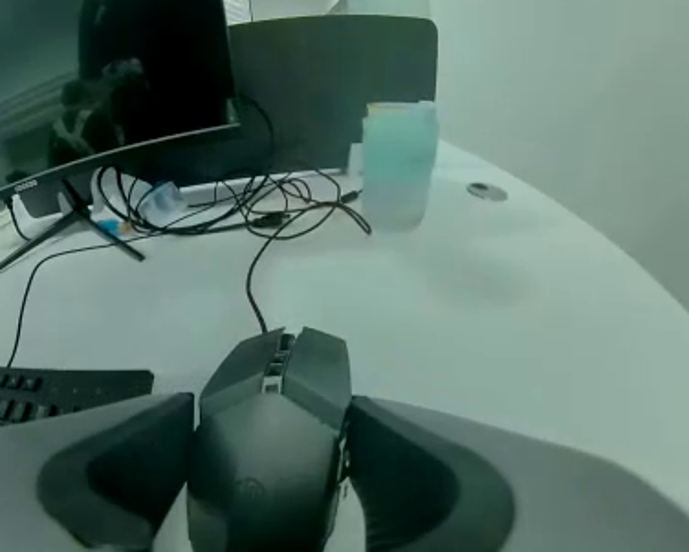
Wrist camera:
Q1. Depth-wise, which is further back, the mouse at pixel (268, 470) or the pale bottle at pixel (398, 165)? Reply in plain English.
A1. The pale bottle, by depth.

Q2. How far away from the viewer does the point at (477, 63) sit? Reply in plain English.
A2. About 120.4cm.

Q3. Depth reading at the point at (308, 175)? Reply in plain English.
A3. 44.8cm from the camera.

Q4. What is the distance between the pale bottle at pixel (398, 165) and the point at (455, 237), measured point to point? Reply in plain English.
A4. Close to 11.3cm.

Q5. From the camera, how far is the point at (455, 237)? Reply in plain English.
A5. I'd say 32.7cm.

